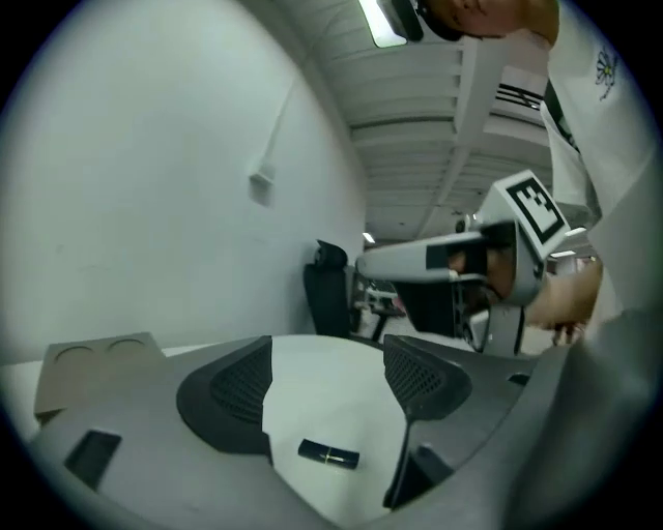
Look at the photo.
**depth of the surface at column 400, row 377**
67 millimeters

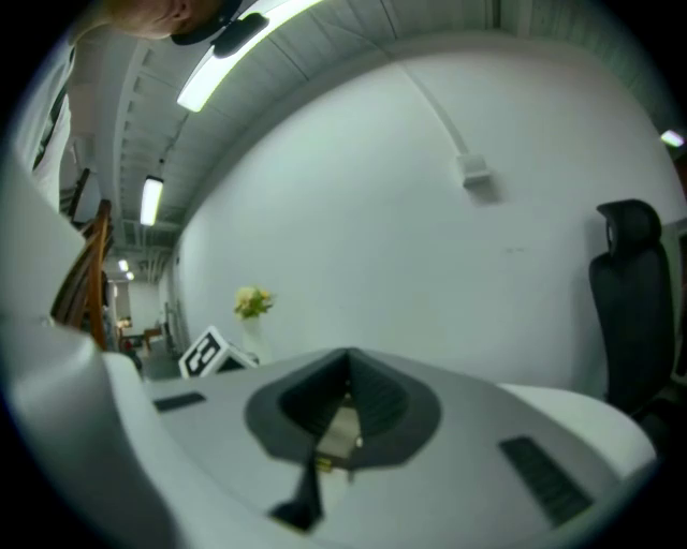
**depth of the surface at column 260, row 154**
914 millimeters

